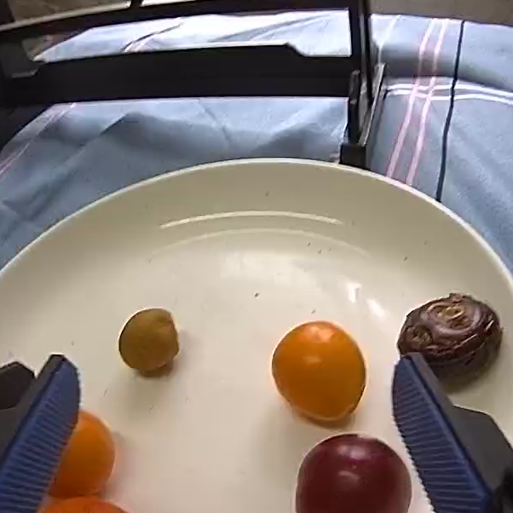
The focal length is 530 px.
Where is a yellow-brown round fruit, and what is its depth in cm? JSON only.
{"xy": [146, 343], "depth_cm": 21.8}
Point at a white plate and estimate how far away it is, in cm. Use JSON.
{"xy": [250, 250], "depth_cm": 28.0}
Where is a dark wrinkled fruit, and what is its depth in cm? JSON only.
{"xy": [458, 331], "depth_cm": 18.5}
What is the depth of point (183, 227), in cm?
29.5
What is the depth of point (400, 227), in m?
0.254
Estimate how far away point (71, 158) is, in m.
0.398
